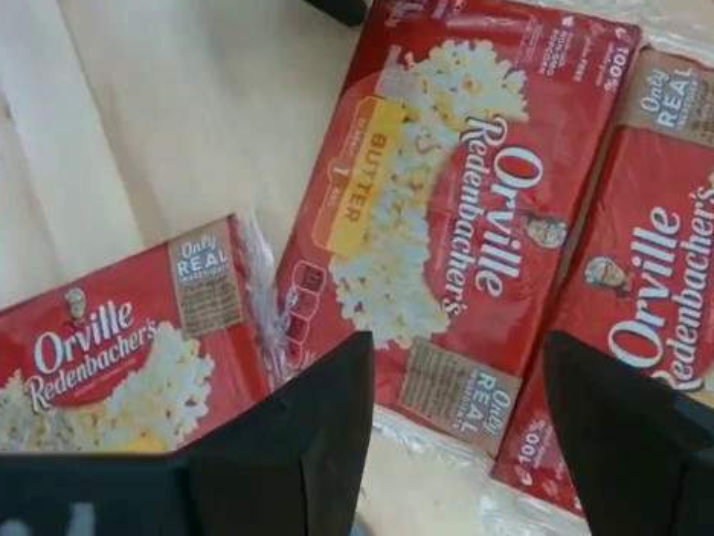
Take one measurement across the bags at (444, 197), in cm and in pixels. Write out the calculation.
Real size ≈ 10.3 cm
Endpoints: (320, 155), (568, 240)
Size in pixels = √((568 - 320)² + (240 - 155)²) = 262 px
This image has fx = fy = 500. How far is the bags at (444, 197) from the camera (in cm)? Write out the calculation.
Distance from the camera = focal length × real size / size in pixels = 500 × 10.3 / 262 = 19.7 cm
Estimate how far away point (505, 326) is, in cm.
17.5
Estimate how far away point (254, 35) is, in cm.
22.1
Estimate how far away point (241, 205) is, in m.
0.21
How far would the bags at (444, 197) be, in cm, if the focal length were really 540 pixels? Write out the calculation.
Distance from the camera = focal length × real size / size in pixels = 540 × 10.3 / 262 = 21.2 cm
